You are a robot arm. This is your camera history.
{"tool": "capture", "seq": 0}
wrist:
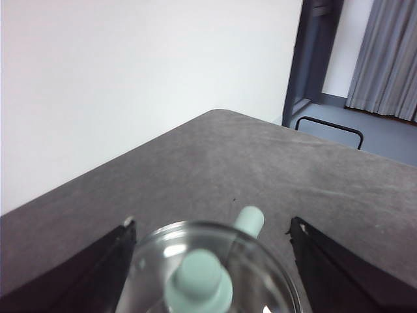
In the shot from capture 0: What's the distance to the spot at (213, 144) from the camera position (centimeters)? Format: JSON {"result_cm": 73.5}
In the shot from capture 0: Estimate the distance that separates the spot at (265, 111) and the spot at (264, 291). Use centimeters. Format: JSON {"result_cm": 111.2}
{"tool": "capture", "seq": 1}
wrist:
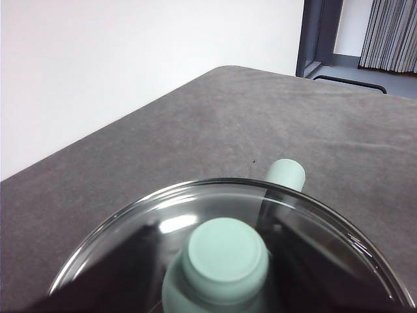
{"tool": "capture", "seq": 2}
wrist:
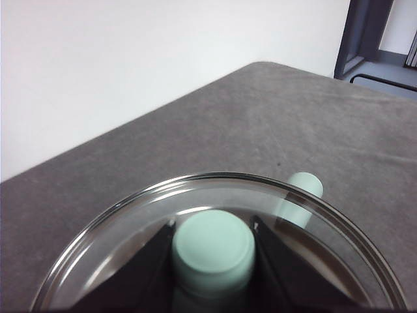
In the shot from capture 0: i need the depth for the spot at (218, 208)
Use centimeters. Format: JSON {"result_cm": 53.4}
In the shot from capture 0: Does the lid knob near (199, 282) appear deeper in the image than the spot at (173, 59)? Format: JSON {"result": false}
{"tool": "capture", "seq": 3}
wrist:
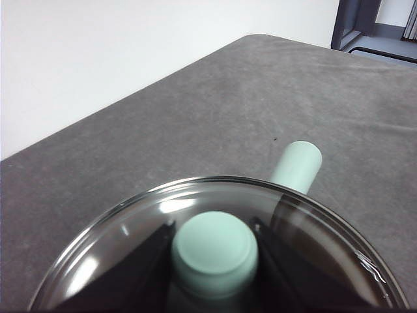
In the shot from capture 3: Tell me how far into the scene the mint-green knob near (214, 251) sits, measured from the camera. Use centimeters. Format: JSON {"result_cm": 9.5}
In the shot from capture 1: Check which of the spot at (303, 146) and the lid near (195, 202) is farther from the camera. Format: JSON {"result": "spot at (303, 146)"}
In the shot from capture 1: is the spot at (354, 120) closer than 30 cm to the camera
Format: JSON {"result": false}
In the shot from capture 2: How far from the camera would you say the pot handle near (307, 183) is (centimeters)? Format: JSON {"result_cm": 25.2}
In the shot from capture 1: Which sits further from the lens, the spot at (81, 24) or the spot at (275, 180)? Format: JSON {"result": "spot at (81, 24)"}
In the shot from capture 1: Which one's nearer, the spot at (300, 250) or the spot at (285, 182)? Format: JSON {"result": "spot at (300, 250)"}
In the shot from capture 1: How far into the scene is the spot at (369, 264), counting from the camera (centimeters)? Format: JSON {"result_cm": 12.5}
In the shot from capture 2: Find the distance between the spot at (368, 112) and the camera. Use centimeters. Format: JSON {"result_cm": 58.7}
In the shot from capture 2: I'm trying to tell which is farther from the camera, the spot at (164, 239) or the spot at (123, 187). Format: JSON {"result": "spot at (123, 187)"}
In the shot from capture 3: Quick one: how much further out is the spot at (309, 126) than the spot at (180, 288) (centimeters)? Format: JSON {"result_cm": 36.6}
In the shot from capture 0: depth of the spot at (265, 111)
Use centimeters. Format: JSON {"result_cm": 129.7}
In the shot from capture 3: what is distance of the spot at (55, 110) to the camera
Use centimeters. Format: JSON {"result_cm": 46.0}
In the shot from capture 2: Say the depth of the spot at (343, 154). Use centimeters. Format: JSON {"result_cm": 48.2}
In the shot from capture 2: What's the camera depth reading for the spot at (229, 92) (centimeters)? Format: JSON {"result_cm": 66.2}
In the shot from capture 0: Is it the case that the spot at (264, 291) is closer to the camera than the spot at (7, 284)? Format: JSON {"result": true}
